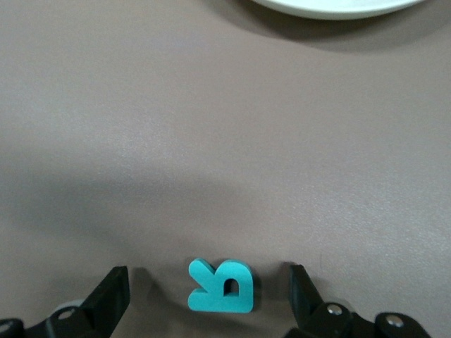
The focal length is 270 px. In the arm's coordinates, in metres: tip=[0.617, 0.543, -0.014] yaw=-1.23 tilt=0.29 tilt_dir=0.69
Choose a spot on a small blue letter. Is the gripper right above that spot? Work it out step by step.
Small blue letter: at (212, 298)
Where the gripper would land: (209, 269)
Error right in the image ≈ 0.005 m
Error up in the image ≈ -0.011 m
Image right, in the arm's axes = (cos(yaw), sin(yaw)) = (cos(-1.23), sin(-1.23)) = (0.334, -0.942)
Image up, in the arm's axes = (-sin(yaw), cos(yaw)) = (0.942, 0.334)
Move = error right × image right + error up × image up = 0.005 × (0.334, -0.942) + (-0.011) × (0.942, 0.334) = (-0.009, -0.008) m
Goal = tip + move = (0.617, 0.543) + (-0.009, -0.008) = (0.608, 0.535) m
Length of the move = √((-0.009)² + (-0.008)²) = 0.012 m
Lined up (within 0.02 m)? 0.012 < 0.02, so yes
